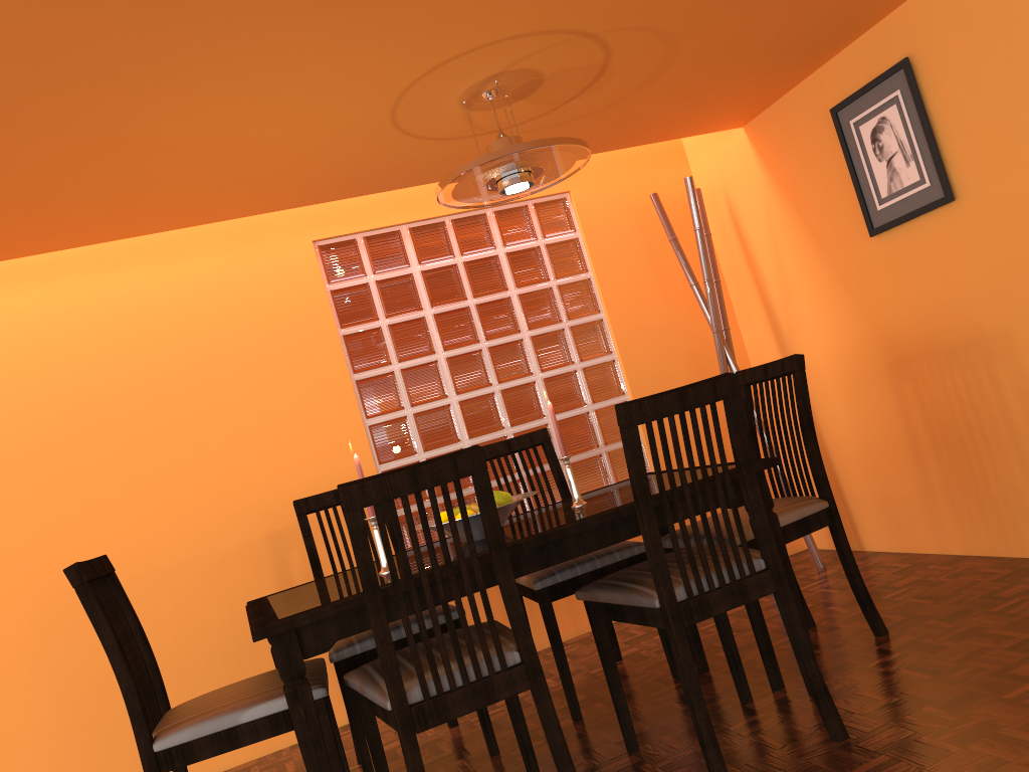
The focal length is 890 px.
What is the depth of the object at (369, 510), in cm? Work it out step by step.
Opposite edges: (351, 441), (384, 580)
Real size ≈ 33.7 cm
Size in the image = √((384 - 351)² + (580 - 441)²) = 143 px
Depth = focal length × real size / size in the image = 890 × 33.7 / 143 = 209.7 cm
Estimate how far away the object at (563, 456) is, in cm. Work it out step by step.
Opposite edges: (545, 391), (576, 509)
Real size ≈ 32.5 cm
Size in the image = √((576 - 545)² + (509 - 391)²) = 122 px
Depth = focal length × real size / size in the image = 890 × 32.5 / 122 = 237.1 cm
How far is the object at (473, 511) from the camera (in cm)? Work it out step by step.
Opposite edges: (444, 530), (535, 492)
Real size ≈ 24.8 cm
Size in the image = √((535 - 444)² + (530 - 492)²) = 99 px
Depth = focal length × real size / size in the image = 890 × 24.8 / 99 = 222.9 cm
